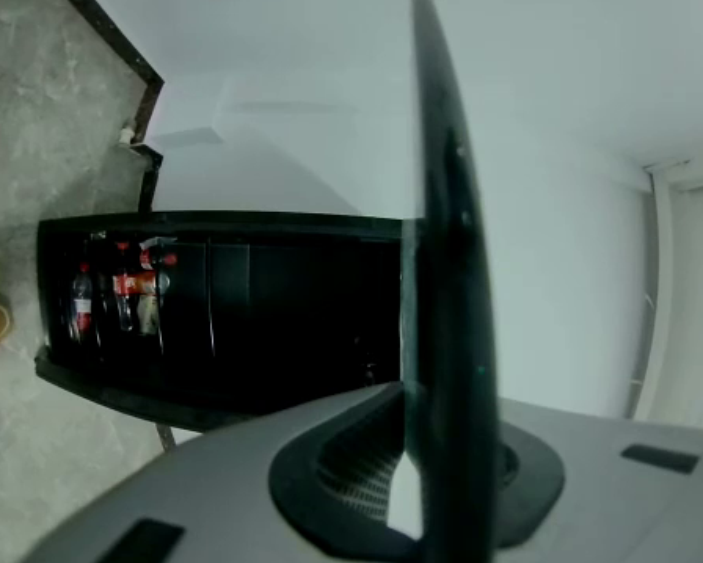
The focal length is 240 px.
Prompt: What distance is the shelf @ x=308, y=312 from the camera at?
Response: 691mm

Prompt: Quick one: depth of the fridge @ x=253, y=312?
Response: 697mm

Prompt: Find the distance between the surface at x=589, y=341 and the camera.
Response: 800mm

